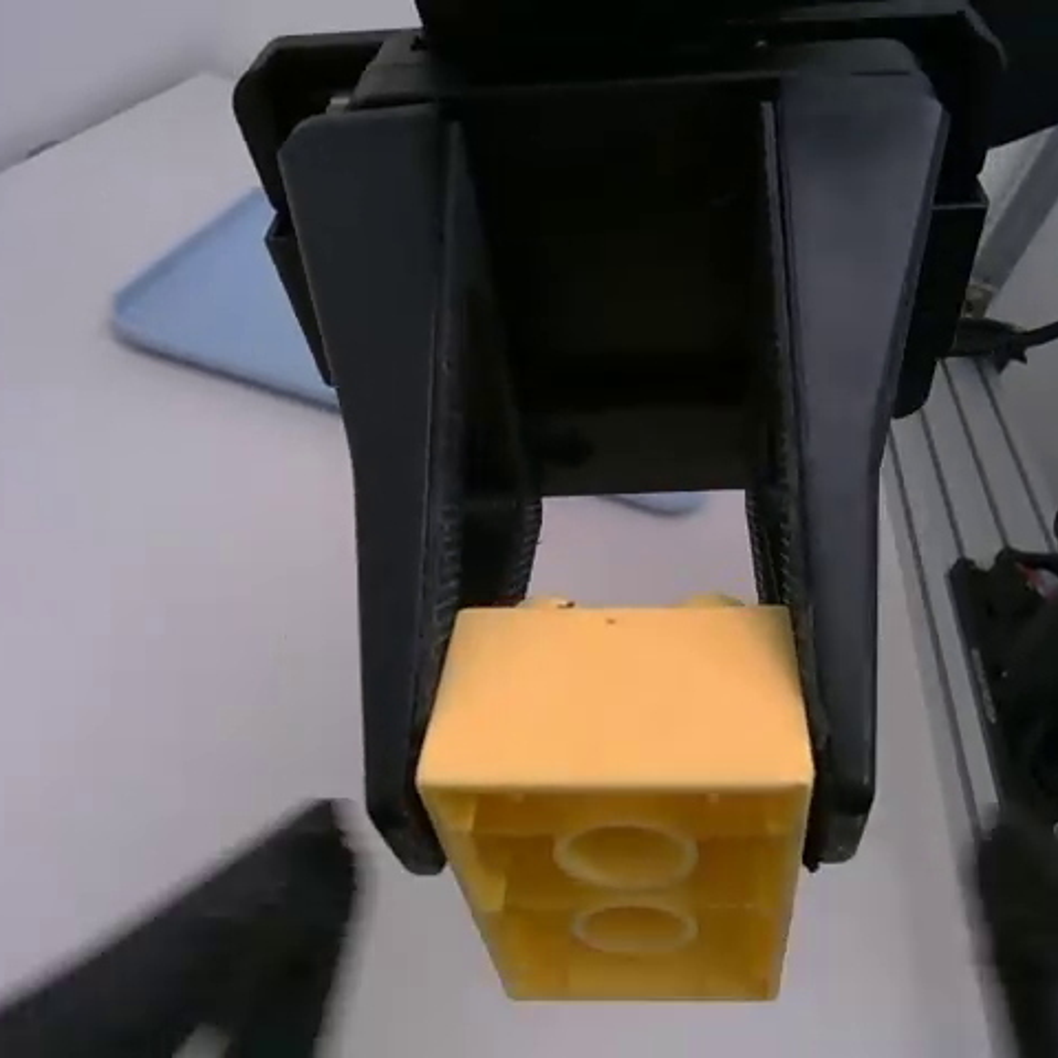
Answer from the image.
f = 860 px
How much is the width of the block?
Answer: It measures about 3.0 centimeters.
